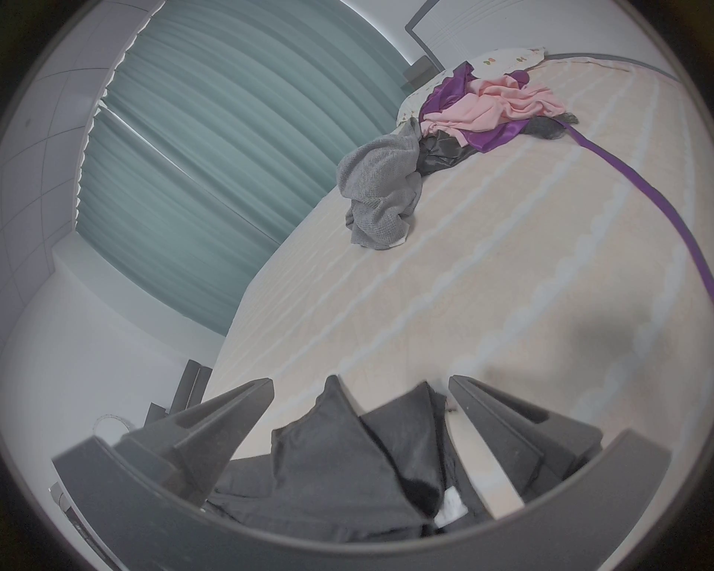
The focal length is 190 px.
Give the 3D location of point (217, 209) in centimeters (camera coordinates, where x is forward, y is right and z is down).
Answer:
(130.4, -113.7, -61.2)

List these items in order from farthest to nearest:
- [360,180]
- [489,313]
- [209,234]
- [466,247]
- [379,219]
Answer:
1. [209,234]
2. [360,180]
3. [379,219]
4. [466,247]
5. [489,313]

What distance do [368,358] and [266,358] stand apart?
0.971 feet

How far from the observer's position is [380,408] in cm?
14.6

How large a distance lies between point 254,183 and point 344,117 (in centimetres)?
79.7

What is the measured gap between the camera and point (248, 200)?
1305 mm

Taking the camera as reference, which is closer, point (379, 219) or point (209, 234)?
point (379, 219)

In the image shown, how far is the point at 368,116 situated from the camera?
1.081 m

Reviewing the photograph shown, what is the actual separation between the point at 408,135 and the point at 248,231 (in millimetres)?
1529

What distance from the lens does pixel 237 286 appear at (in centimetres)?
179.5

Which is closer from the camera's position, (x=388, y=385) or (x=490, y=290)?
(x=490, y=290)

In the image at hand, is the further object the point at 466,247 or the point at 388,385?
the point at 466,247

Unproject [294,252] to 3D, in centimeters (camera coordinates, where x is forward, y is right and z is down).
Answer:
(75.9, -25.3, -13.0)

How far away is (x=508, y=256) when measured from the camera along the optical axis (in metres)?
0.143

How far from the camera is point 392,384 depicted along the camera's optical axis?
16.0 cm

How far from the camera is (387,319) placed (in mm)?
208

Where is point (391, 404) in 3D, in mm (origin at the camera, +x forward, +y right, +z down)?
(141, 29, 97)

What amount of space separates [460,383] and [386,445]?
0.291 ft

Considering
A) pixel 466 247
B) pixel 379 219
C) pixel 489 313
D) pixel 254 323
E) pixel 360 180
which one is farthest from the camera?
pixel 254 323

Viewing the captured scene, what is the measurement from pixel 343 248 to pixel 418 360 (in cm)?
29.9

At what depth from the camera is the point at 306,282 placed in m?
0.451

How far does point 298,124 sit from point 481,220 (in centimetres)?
143.3

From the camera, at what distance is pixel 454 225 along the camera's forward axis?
21.0 cm
